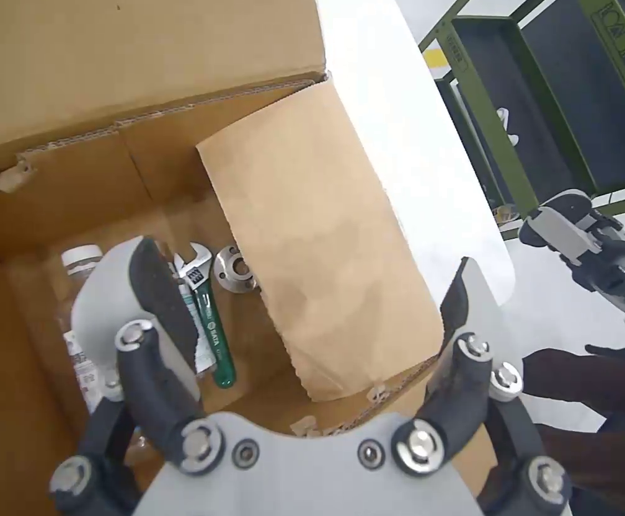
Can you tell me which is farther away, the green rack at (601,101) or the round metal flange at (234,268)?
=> the green rack
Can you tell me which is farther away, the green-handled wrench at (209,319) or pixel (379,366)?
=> the green-handled wrench at (209,319)
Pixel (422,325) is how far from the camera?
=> around 22.3 cm
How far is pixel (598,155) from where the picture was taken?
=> around 95.7 cm
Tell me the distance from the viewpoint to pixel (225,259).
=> around 32.9 cm
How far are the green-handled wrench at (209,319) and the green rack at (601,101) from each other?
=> around 139.7 cm
